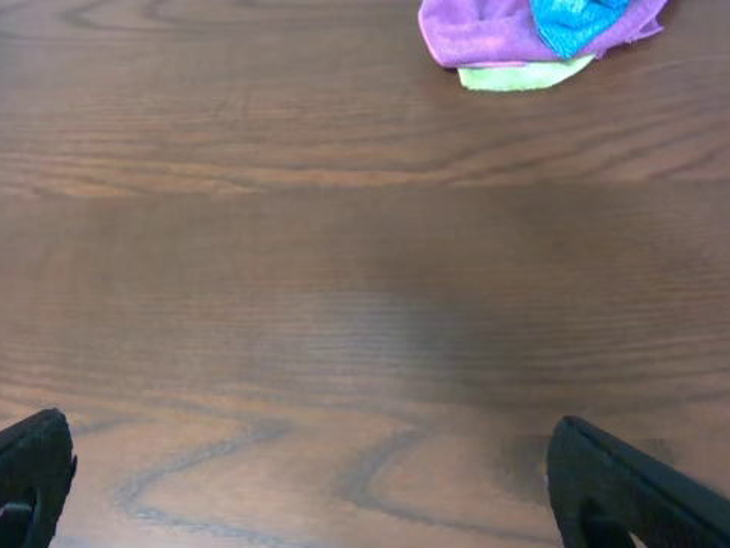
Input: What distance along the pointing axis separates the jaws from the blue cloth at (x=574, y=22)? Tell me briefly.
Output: 0.335 meters along the approach axis.
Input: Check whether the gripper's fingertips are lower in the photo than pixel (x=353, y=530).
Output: No.
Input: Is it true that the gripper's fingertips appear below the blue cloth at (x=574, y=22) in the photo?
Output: Yes.
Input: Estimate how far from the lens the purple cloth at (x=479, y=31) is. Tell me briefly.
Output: 0.388 meters, roughly.
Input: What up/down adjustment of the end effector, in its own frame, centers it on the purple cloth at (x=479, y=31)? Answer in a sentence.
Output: The up/down offset of the purple cloth at (x=479, y=31) from the tool axis, in the gripper's frame, is 0.083 meters up.
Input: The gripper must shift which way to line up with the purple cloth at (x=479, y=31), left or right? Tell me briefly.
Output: The purple cloth at (x=479, y=31)? right.
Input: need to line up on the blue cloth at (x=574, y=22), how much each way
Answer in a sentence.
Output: I'd say 0.197 meters to the right and 0.089 meters up.
